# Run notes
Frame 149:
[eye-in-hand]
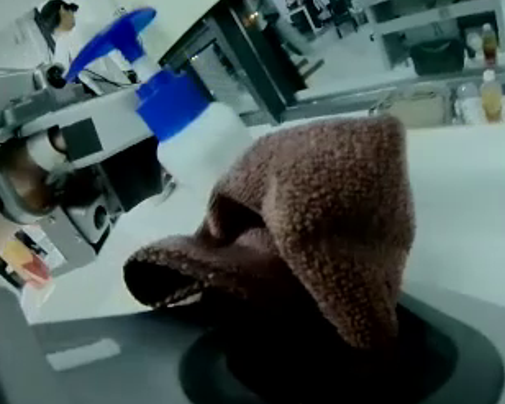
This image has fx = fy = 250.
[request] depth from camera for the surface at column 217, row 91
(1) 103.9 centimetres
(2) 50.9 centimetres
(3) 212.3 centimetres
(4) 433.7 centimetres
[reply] (3)
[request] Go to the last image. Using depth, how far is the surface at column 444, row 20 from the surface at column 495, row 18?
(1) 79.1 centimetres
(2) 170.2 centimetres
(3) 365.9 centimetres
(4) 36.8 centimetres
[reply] (4)
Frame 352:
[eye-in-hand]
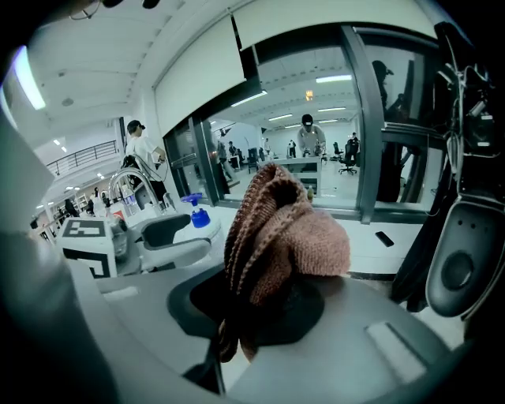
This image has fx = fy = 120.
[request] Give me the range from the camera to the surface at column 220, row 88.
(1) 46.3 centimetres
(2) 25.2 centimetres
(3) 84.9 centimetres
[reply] (3)
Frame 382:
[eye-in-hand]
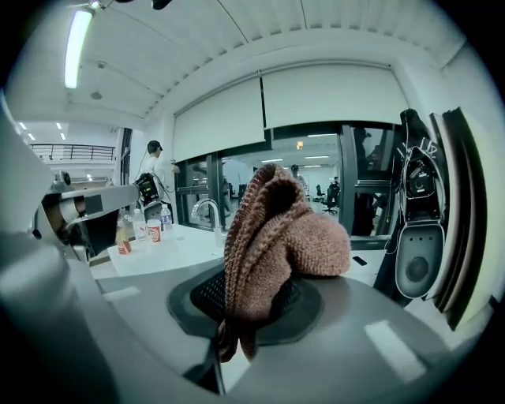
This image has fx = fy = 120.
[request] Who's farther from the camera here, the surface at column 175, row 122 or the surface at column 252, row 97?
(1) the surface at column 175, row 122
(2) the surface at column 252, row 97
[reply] (1)
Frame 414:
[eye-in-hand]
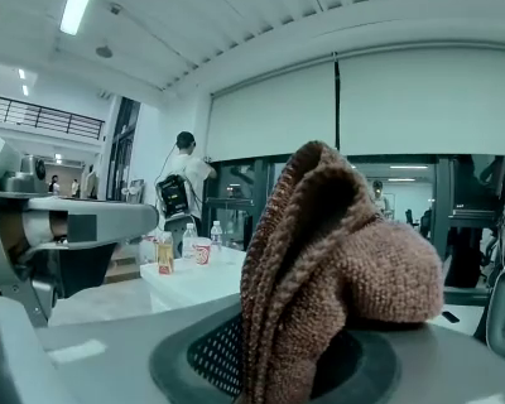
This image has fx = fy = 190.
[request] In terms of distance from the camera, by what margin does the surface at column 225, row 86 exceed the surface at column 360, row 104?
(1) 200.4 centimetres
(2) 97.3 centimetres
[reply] (2)
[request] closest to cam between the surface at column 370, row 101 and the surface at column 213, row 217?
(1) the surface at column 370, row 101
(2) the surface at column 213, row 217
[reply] (1)
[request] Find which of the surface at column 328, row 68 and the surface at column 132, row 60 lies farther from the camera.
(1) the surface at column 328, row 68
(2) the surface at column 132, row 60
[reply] (2)
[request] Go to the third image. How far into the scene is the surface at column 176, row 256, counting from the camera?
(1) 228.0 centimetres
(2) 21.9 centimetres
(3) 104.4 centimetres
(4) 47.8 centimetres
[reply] (4)
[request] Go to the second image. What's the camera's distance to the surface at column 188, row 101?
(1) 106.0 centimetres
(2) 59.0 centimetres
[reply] (1)
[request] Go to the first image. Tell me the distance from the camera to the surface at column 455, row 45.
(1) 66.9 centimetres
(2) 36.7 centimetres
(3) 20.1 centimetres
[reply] (1)
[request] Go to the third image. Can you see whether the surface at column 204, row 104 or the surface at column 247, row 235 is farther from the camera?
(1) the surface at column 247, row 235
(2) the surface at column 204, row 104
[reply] (2)
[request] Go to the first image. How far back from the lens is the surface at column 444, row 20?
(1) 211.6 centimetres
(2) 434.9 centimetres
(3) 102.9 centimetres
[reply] (3)
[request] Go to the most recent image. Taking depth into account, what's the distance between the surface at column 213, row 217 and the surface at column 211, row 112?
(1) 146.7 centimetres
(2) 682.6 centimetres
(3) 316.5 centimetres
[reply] (1)
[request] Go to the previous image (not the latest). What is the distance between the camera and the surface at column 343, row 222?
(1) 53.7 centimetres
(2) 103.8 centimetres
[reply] (2)
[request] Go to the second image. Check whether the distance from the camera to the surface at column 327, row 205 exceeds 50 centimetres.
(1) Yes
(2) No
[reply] (1)
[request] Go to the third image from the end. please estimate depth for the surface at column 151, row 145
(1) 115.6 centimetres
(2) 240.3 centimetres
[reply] (1)
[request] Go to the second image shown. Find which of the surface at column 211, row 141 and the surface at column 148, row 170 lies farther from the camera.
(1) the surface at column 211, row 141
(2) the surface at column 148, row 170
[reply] (1)
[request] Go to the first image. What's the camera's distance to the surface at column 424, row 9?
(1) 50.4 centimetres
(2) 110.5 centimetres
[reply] (2)
